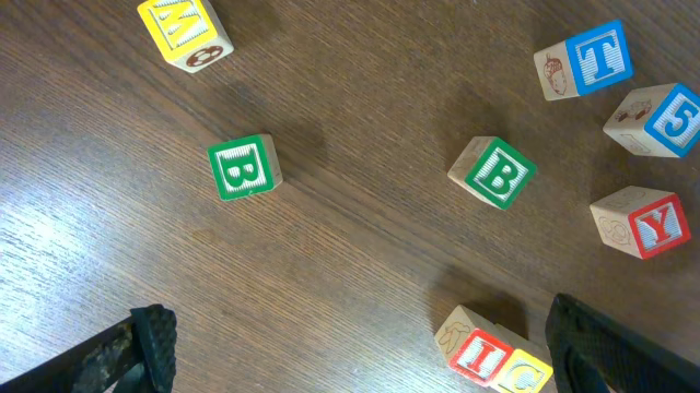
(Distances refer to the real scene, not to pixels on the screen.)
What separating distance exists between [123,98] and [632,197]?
0.31 meters

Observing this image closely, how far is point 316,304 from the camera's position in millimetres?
233

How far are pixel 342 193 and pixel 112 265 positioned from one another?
0.507 ft

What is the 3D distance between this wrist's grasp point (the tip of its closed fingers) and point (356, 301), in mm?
142

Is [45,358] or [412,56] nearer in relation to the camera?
[412,56]

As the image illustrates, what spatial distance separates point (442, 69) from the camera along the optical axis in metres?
0.21

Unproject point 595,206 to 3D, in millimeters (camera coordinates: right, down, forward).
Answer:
(156, 6, 224)

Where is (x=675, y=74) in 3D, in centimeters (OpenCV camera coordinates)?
(19.9, -7.5, 21.5)

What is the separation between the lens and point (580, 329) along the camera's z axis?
0.08 meters

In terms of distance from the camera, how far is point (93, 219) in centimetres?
22.0

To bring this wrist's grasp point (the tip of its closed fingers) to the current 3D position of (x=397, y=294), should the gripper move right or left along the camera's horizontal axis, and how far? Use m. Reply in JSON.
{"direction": "right", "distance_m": 0.032}

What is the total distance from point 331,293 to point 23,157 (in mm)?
206

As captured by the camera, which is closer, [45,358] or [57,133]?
[57,133]

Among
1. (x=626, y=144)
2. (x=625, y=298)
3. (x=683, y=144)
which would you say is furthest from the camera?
(x=625, y=298)

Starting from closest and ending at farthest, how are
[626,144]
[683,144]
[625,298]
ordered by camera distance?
[683,144] → [626,144] → [625,298]

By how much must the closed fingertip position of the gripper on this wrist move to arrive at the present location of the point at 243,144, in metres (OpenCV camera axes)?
(-0.057, -0.062, 0.097)

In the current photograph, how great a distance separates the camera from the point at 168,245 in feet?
0.73

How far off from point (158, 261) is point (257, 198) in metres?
0.08

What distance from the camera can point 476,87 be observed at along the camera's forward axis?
213 millimetres

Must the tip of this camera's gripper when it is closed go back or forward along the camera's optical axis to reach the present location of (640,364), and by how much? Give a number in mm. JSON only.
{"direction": "back", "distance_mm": 35}

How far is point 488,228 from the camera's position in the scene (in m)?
0.23

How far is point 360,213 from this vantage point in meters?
0.22

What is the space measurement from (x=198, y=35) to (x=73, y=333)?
20.9cm

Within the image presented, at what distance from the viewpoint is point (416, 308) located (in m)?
0.23

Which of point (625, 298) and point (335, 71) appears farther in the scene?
point (625, 298)

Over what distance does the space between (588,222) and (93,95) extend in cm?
31.7

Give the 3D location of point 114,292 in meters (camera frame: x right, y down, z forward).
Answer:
(-0.153, 0.062, 0.228)
